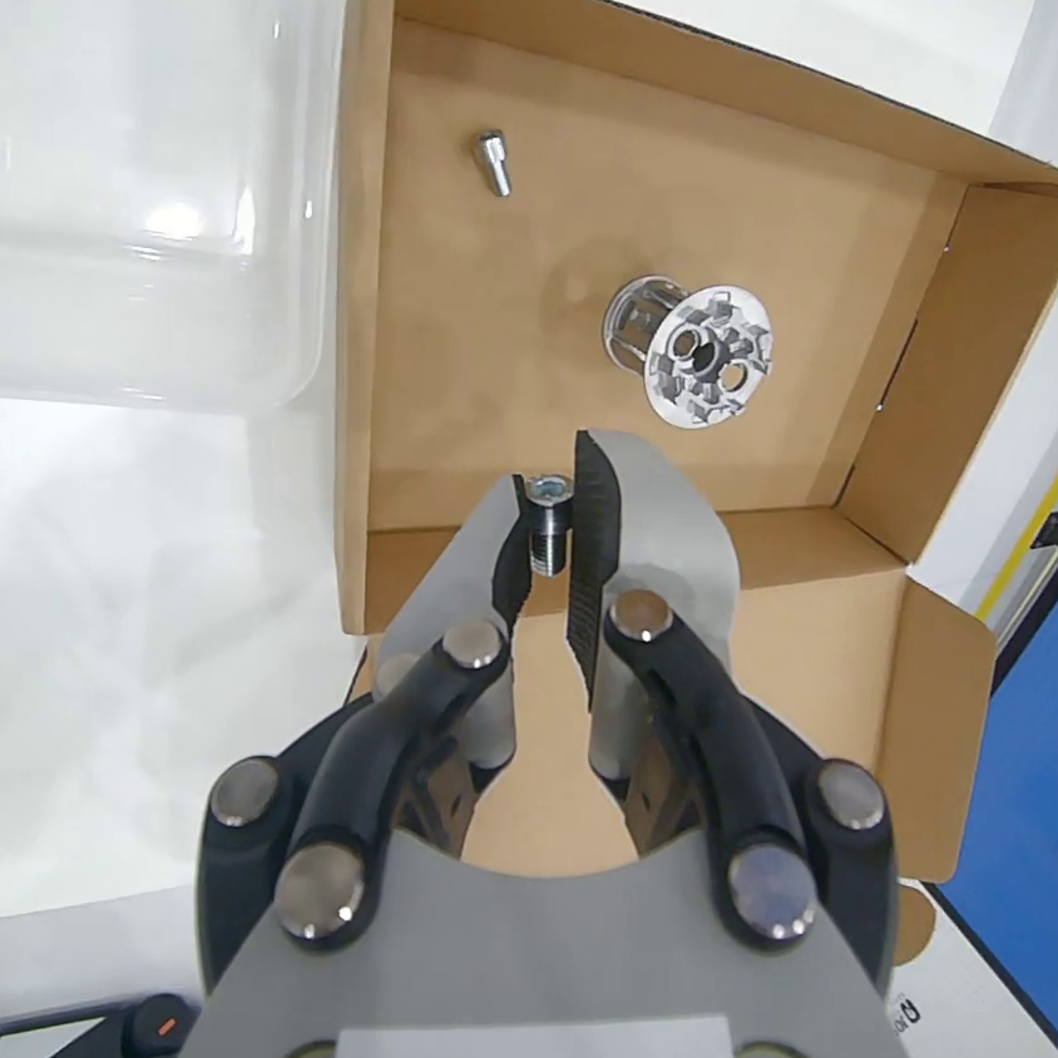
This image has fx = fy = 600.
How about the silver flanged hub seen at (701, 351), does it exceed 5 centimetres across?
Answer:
yes
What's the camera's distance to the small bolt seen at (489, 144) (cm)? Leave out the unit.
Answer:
22
